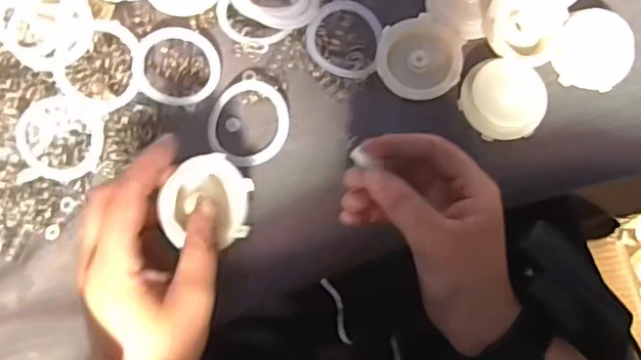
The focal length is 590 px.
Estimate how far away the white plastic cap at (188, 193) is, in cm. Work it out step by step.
Edges: (156, 199), (250, 199)
True size ≈ 5.4 cm
Apparent size = 250 − 156 = 94 px
Distance = focal length × true size ÷ apparent size = 590 × 5.4 ÷ 94 = 33.9 cm
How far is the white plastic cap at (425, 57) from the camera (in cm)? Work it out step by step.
Edges: (375, 60), (463, 60)
True size ≈ 5.7 cm
Apparent size = 463 − 375 = 88 px
Distance = focal length × true size ÷ apparent size = 590 × 5.7 ÷ 88 = 38.2 cm
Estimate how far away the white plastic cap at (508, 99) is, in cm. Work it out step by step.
Edges: (458, 99), (548, 99)
True size ≈ 5.7 cm
Apparent size = 548 − 458 = 90 px
Distance = focal length × true size ÷ apparent size = 590 × 5.7 ÷ 90 = 37.4 cm
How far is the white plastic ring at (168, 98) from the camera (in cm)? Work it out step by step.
Edges: (137, 69), (221, 69)
True size ≈ 5.4 cm
Apparent size = 221 − 137 = 84 px
Distance = focal length × true size ÷ apparent size = 590 × 5.4 ÷ 84 = 37.9 cm
